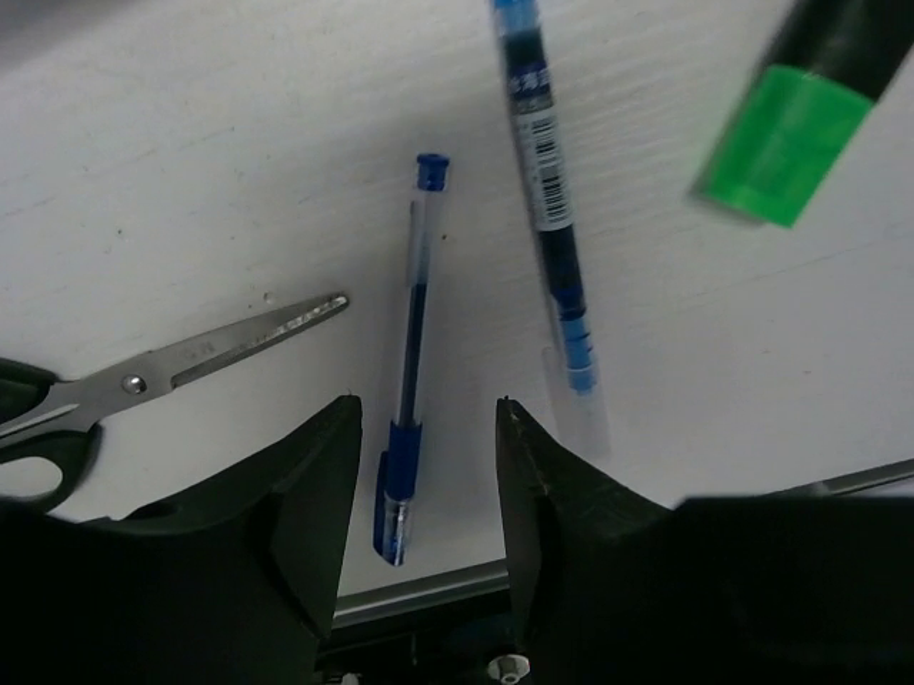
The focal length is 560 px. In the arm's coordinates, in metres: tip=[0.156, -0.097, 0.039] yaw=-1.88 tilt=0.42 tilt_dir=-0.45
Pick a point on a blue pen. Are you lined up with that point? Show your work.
Blue pen: pixel (397, 470)
Spot straight below the gripper: (423, 363)
Offset right in the image ≈ -0.010 m
Offset up in the image ≈ -0.039 m
Image right, in the arm's axes = (cos(yaw), sin(yaw)) = (cos(-1.88), sin(-1.88)) = (-0.304, -0.953)
Image up, in the arm's axes = (-sin(yaw), cos(yaw)) = (0.953, -0.304)
Move = offset right * image right + offset up * image up = -0.010 * (-0.304, -0.953) + (-0.039) * (0.953, -0.304) = (-0.034, 0.021) m
Goal = tip + move = (0.156, -0.097) + (-0.034, 0.021) = (0.122, -0.076) m
Distance to move = sqrt((-0.034)^2 + 0.021^2) = 0.040 m
Lined up (within 0.02 m)? 0.040 >= 0.02, so no
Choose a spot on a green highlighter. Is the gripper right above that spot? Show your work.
Green highlighter: pixel (839, 53)
Spot straight below the gripper: (423, 363)
Offset right in the image ≈ 0.092 m
Offset up in the image ≈ 0.085 m
Image right, in the arm's axes = (cos(yaw), sin(yaw)) = (cos(-1.88), sin(-1.88)) = (-0.304, -0.953)
Image up, in the arm's axes = (-sin(yaw), cos(yaw)) = (0.953, -0.304)
Move = offset right * image right + offset up * image up = 0.092 * (-0.304, -0.953) + 0.085 * (0.953, -0.304) = (0.053, -0.114) m
Goal = tip + move = (0.156, -0.097) + (0.053, -0.114) = (0.209, -0.211) m
Distance to move = sqrt(0.053^2 + (-0.114)^2) = 0.126 m
Lined up (within 0.02 m)? 0.126 >= 0.02, so no
